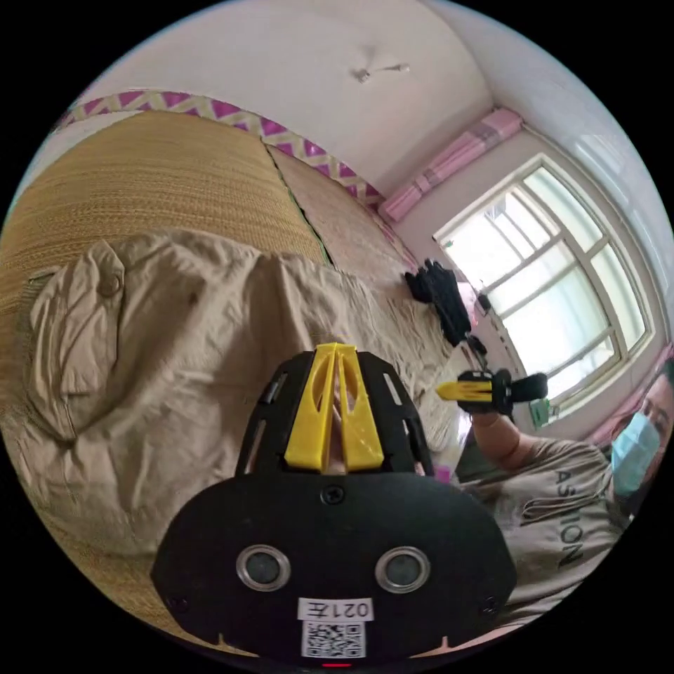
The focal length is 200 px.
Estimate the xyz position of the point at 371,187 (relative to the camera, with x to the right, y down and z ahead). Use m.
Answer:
(0.501, -2.448, 2.513)

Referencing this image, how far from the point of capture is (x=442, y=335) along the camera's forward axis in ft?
4.201

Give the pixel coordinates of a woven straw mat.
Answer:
(140, 182)

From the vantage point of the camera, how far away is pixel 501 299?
2099mm

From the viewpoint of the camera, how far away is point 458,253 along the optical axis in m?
2.378

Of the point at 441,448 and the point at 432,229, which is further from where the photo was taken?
the point at 432,229

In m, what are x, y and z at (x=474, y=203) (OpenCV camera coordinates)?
(1.904, -1.967, 1.966)

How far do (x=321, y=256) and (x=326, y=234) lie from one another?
0.232 m

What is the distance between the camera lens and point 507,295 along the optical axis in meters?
2.040

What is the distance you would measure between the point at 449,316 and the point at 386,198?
2.722 meters

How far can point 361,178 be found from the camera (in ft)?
7.597

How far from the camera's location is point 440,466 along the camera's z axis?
1.800 ft

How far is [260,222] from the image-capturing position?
53.5 centimetres

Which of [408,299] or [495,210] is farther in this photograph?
[495,210]

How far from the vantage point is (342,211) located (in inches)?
51.51

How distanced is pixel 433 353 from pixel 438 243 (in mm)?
2254

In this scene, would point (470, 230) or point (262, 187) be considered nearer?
point (262, 187)

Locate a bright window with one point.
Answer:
(554, 281)

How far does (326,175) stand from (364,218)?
1.100 m

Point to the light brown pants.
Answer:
(175, 351)
